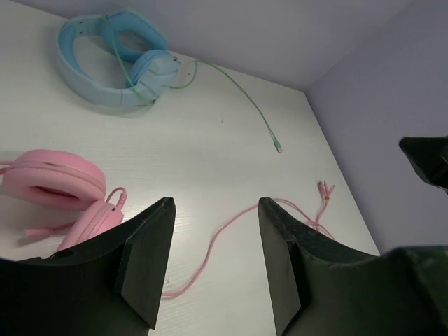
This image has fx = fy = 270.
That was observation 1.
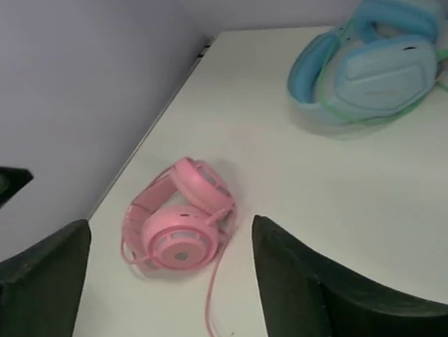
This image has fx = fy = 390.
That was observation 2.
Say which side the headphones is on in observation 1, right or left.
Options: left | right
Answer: left
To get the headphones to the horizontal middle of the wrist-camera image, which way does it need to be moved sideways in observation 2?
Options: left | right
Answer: left
